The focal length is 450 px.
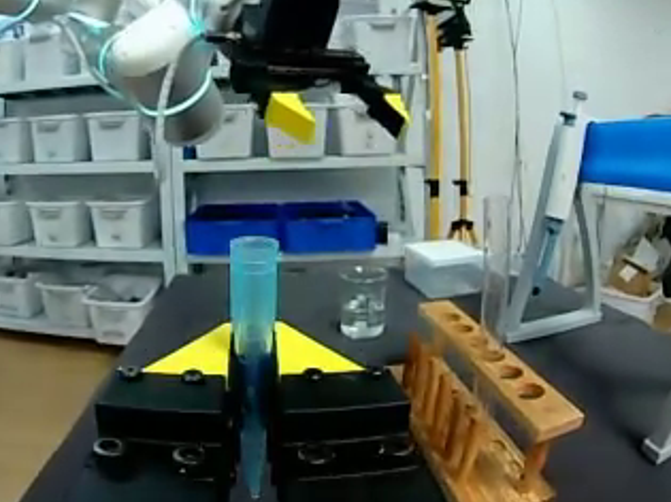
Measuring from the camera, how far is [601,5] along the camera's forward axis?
2599mm

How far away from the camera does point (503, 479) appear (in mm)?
284

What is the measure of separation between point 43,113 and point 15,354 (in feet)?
4.541

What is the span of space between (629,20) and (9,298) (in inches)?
182.19

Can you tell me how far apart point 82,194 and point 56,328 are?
2.686 ft

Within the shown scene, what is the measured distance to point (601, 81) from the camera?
2.705 meters

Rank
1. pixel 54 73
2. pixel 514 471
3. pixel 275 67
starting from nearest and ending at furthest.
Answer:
pixel 514 471
pixel 275 67
pixel 54 73

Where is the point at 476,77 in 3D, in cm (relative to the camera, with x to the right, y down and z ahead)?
(90.0, -101.7, 253.2)

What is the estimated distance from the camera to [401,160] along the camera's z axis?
1.997m

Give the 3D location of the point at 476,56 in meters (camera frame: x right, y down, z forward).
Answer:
(0.912, -1.149, 2.506)

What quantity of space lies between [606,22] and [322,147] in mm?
2565

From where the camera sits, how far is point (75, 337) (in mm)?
2086

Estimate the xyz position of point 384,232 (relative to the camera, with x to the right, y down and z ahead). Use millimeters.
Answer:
(234, -83, 2148)

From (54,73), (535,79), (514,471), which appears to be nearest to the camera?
(514,471)

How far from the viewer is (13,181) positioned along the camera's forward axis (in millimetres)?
2197

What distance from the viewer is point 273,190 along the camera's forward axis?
8.248 feet

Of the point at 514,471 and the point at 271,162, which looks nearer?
the point at 514,471

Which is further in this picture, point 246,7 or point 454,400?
point 246,7

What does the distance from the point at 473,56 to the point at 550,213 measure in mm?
2421

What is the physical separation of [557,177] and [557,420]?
0.302 m

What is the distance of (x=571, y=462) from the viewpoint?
1.005 feet

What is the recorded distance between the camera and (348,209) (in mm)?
2385
